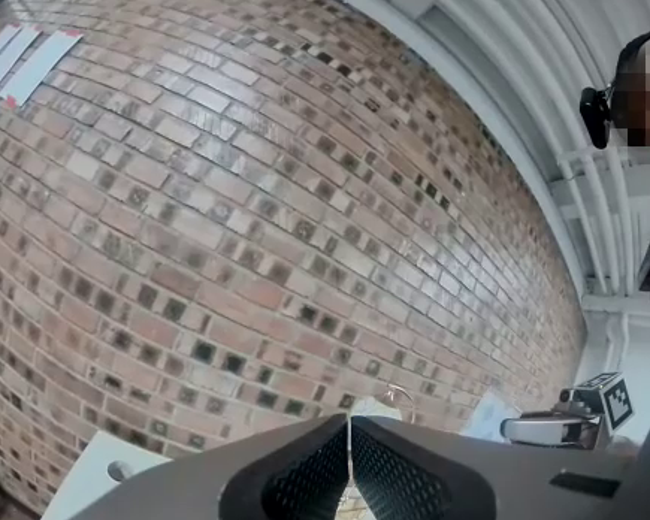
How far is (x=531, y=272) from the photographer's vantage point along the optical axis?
96.8 cm

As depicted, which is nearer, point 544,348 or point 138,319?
point 138,319

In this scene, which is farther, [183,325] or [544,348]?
[544,348]

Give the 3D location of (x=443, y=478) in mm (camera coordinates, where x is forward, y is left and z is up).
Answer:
(37, -30, -56)

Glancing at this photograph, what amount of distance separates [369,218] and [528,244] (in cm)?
103.3

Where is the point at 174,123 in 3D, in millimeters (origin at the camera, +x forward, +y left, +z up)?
(486, 375, 351)

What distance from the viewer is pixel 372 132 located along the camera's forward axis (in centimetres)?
66.5

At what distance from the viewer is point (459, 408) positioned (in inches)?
28.24

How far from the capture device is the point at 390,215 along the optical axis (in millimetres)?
659

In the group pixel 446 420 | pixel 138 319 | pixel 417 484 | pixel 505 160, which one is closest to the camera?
pixel 417 484

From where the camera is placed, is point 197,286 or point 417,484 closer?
point 417,484

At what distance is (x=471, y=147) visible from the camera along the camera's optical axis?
841mm

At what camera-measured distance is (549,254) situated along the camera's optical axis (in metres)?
1.088

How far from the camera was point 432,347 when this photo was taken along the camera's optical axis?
0.681 metres

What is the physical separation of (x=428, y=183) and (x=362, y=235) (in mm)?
335

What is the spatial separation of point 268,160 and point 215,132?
152mm

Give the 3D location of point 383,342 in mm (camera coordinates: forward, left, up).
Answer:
(618, -172, -244)

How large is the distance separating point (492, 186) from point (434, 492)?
1.181m

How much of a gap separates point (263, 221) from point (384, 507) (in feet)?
1.796

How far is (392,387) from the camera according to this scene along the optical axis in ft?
2.028

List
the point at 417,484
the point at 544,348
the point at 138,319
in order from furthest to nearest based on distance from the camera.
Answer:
the point at 544,348, the point at 138,319, the point at 417,484

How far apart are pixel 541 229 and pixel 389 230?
3.992 ft

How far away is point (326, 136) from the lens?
61.2 cm
